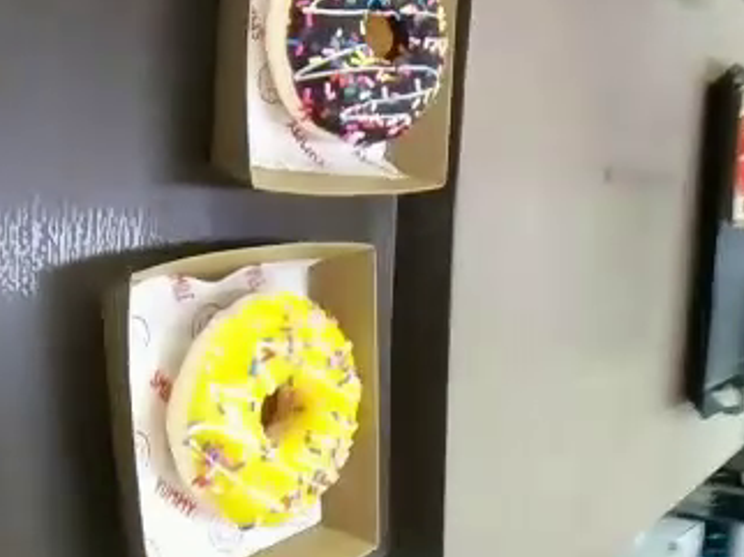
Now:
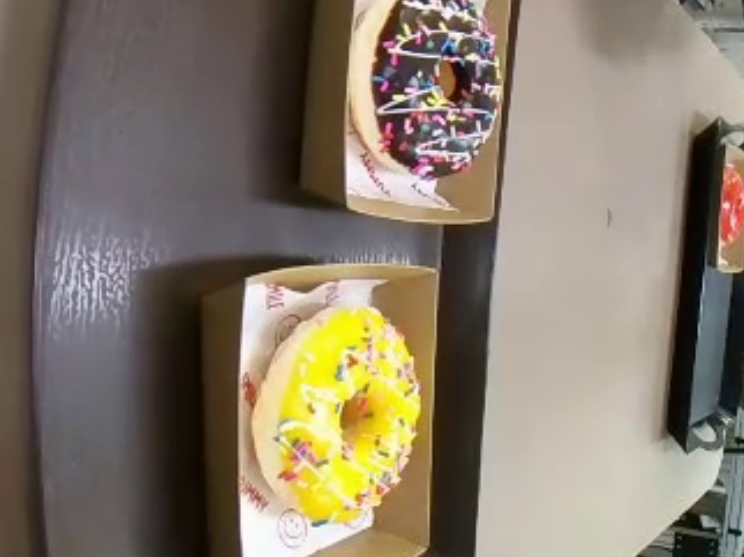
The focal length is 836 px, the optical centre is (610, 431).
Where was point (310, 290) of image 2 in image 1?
[223, 277]
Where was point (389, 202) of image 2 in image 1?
[320, 174]
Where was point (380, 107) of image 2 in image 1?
[296, 72]
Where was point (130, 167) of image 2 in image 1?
[12, 163]
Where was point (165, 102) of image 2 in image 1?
[49, 90]
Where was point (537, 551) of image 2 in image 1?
[529, 531]
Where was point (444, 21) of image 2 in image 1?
out of view
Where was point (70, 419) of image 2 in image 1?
out of view
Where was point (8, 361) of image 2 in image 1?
out of view
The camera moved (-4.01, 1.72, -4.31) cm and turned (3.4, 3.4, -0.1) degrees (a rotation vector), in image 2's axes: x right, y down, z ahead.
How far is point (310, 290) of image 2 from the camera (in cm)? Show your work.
Match in image 1: (223, 277)
Lens distortion: too large to triangulate
Depth by eye ≈ 34.2 cm
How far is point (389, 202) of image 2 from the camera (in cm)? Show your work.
Match in image 1: (320, 174)
Lens distortion: too large to triangulate
Depth by eye ≈ 37.1 cm
